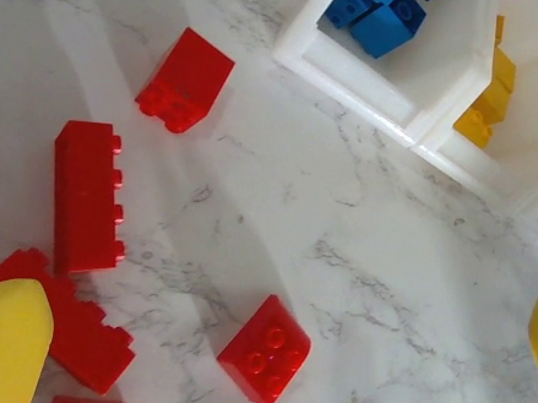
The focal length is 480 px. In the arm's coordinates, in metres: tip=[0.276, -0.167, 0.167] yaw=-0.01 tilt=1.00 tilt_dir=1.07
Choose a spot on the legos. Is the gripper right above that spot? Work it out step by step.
Legos: at (86, 195)
Spot straight below the gripper: (103, 310)
Error right in the image ≈ -0.013 m
Error up in the image ≈ 0.046 m
Image right, in the arm's axes = (cos(yaw), sin(yaw)) = (cos(-0.01), sin(-0.01)) = (1.000, -0.010)
Image up, in the arm's axes = (-sin(yaw), cos(yaw)) = (0.010, 1.000)
Move = error right × image right + error up × image up = -0.013 × (1.000, -0.010) + 0.046 × (0.010, 1.000) = (-0.013, 0.046) m
Goal = tip + move = (0.276, -0.167) + (-0.013, 0.046) = (0.263, -0.121) m
Distance to move = √((-0.013)² + 0.046²) = 0.048 m
Lined up (within 0.02 m)? 0.048 ≥ 0.02, so no
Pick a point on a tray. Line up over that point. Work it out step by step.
Tray: at (423, 119)
Spot straight below the gripper: (103, 310)
Error right in the image ≈ 0.186 m
Error up in the image ≈ 0.125 m
Image right, in the arm's axes = (cos(yaw), sin(yaw)) = (cos(-0.01), sin(-0.01)) = (1.000, -0.010)
Image up, in the arm's axes = (-sin(yaw), cos(yaw)) = (0.010, 1.000)
Move = error right × image right + error up × image up = 0.186 × (1.000, -0.010) + 0.125 × (0.010, 1.000) = (0.187, 0.123) m
Goal = tip + move = (0.276, -0.167) + (0.187, 0.123) = (0.463, -0.044) m
Distance to move = √(0.187² + 0.123²) = 0.224 m
Lined up before moving (within 0.02 m)? 0.224 ≥ 0.02, so no
